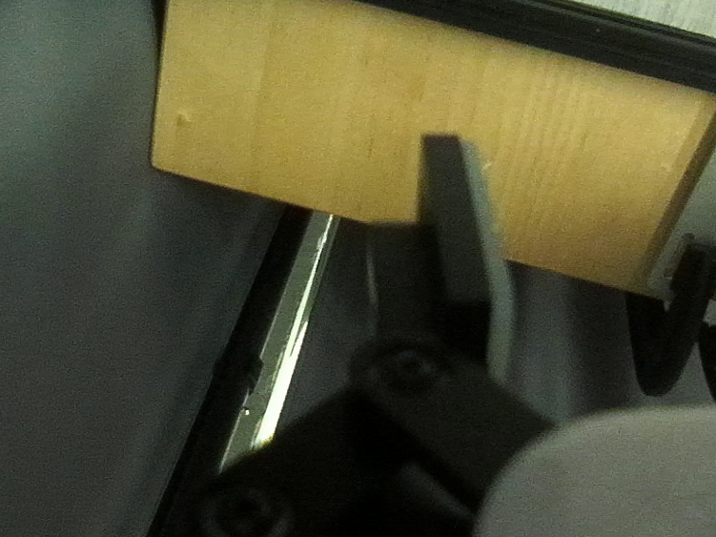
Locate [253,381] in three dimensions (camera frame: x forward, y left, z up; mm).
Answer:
(727, 73, -78)

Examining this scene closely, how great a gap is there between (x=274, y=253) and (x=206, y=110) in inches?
11.63

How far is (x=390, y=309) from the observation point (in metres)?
0.121

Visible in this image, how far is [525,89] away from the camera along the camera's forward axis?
52.6cm

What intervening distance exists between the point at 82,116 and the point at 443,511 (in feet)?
1.395

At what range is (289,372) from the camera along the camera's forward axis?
2.441ft

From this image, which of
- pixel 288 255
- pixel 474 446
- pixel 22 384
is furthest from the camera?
pixel 288 255

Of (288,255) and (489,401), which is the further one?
(288,255)

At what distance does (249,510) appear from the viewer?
97 mm

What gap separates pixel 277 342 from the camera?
2.520 ft

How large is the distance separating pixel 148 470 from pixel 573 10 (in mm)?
362

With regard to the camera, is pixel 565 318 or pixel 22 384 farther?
pixel 565 318

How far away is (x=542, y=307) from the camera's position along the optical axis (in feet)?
2.957

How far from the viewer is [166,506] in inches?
25.16

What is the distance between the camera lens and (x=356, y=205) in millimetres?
584

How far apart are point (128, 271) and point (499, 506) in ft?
1.659

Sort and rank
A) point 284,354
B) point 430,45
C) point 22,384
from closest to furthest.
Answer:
point 22,384, point 430,45, point 284,354

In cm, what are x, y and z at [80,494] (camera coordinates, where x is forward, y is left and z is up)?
(53.7, 14.2, -11.5)

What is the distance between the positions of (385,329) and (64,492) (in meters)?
0.438

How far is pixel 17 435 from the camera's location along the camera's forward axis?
467 millimetres

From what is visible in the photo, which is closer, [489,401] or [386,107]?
[489,401]

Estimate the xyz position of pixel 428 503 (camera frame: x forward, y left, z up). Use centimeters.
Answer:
(10.2, -0.7, -2.3)

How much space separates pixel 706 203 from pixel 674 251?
3.3 cm
